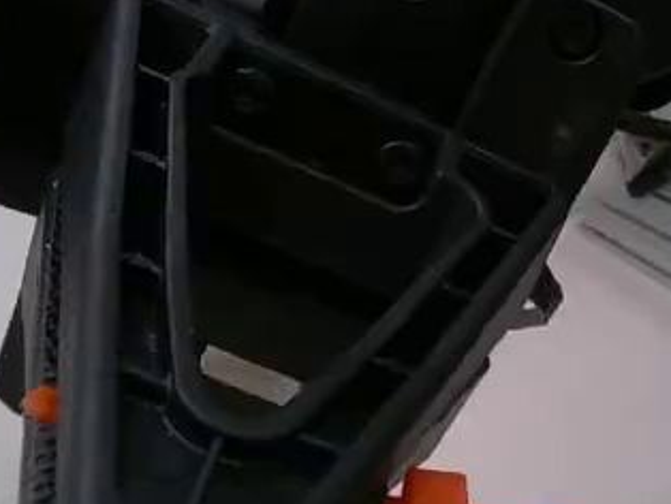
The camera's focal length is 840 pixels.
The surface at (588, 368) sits 0.665 m from the camera.
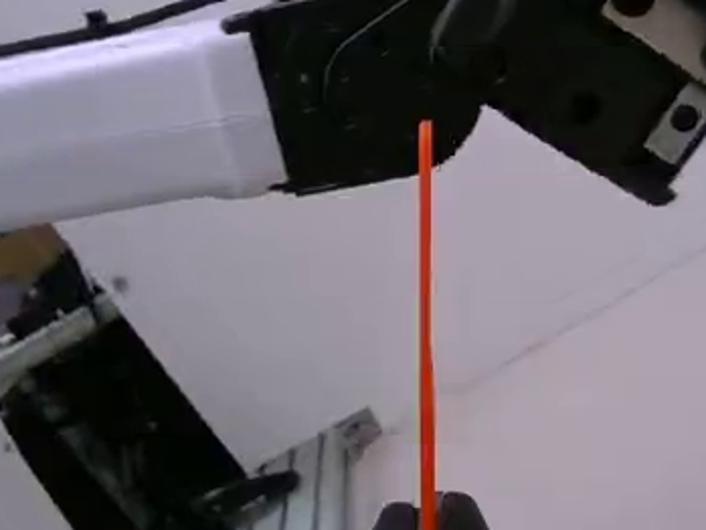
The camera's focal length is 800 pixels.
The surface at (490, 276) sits 0.835 m from the camera.
